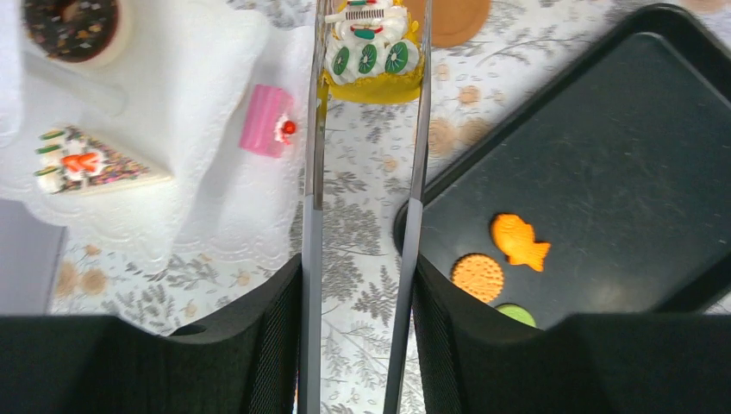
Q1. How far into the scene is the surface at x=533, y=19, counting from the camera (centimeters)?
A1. 36.9 cm.

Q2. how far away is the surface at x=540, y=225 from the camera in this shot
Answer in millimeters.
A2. 359 mm.

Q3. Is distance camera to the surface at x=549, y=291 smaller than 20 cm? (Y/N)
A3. N.

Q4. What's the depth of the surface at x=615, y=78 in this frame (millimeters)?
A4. 358 mm.

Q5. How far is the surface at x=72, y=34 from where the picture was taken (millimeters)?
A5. 242 mm.

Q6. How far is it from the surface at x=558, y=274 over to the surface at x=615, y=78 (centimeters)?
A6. 20.0 cm.

